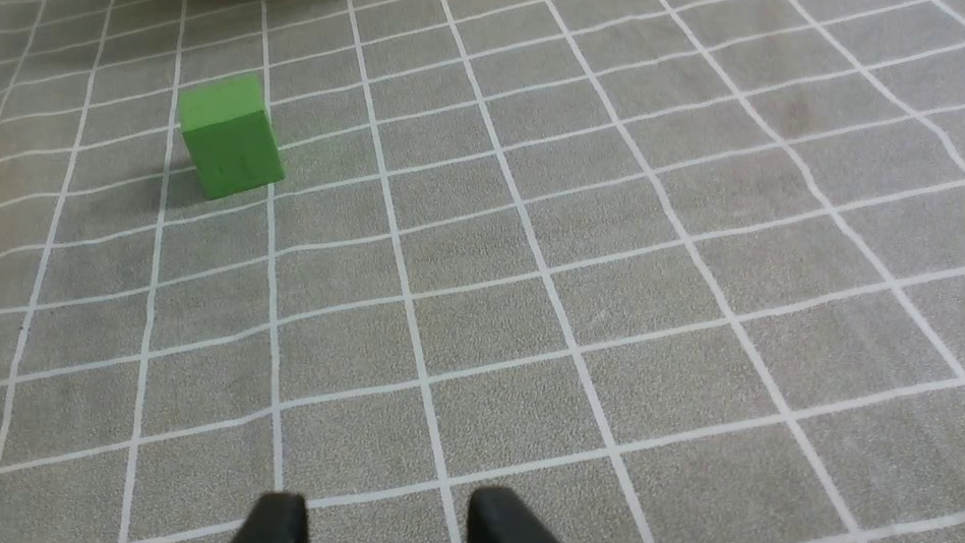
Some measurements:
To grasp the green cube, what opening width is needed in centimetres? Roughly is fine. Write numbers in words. four centimetres
